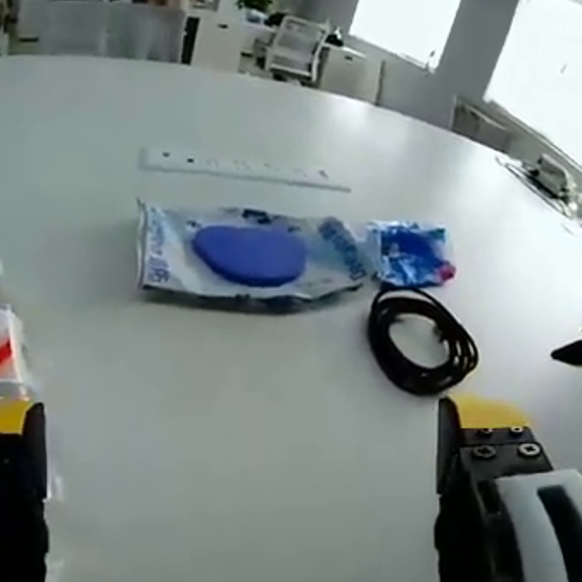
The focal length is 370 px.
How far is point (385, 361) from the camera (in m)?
0.27
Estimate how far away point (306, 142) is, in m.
0.61
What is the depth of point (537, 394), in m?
0.27
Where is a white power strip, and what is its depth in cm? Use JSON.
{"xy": [175, 161], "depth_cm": 44.7}
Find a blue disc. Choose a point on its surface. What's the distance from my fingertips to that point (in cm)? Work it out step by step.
Where the fingertips would meet: at (234, 384), depth ≈ 12.4 cm
Blue disc: at (249, 256), depth ≈ 32.2 cm
Ahead = object depth − fingertip depth = 32.2 − 12.4 = 19.8 cm
Right of the fingertips ≈ 0.9 cm
Down from the fingertips ≈ -4.0 cm
Total distance = √(ahead² + right² + down²) = √(19.8² + 0.9² + (-4.0)²) = 20.2 cm
